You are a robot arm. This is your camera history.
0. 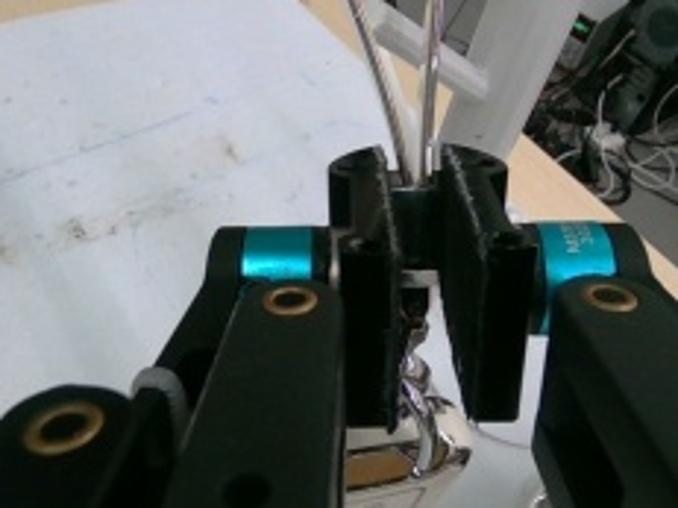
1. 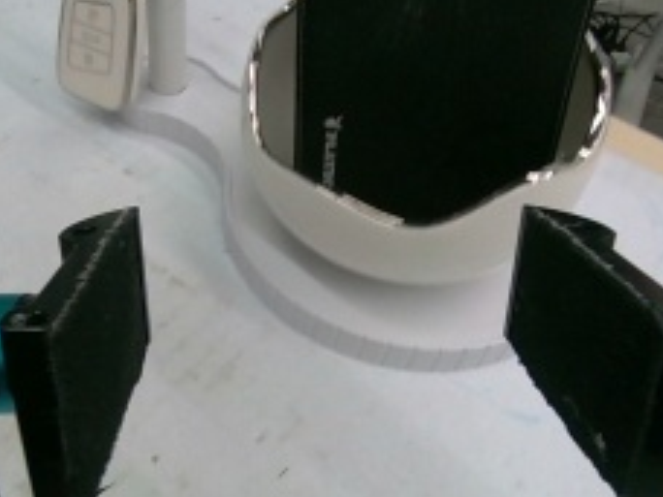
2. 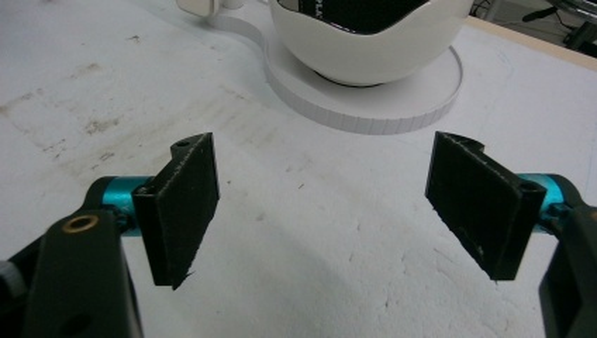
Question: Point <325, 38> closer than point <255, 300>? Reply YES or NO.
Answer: NO

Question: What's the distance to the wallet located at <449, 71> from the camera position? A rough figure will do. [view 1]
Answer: 9 in

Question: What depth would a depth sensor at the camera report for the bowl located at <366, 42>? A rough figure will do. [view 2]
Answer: 7 in

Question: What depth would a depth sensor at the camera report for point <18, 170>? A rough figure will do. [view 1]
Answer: 11 in

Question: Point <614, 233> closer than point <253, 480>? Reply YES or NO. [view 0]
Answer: NO

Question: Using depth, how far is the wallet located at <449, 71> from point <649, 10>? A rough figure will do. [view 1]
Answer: 83 in

